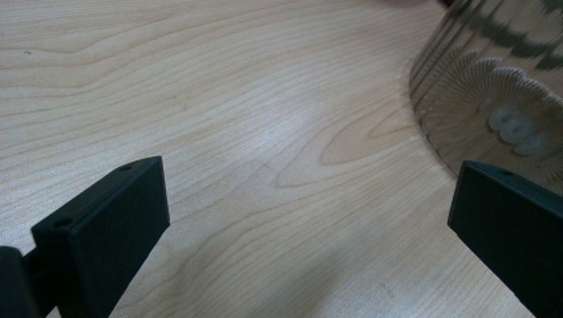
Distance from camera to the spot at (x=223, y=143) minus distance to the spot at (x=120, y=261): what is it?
7.8 centimeters
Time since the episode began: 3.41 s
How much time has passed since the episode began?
3.41 seconds
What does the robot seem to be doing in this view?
It seems to be moving its open gripper over the table near a ribbed, see-through container, though the exact task isn't clear.
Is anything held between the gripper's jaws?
No, the jaws are apart and nothing is held between them.
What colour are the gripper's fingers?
The gripper's fingers are black.
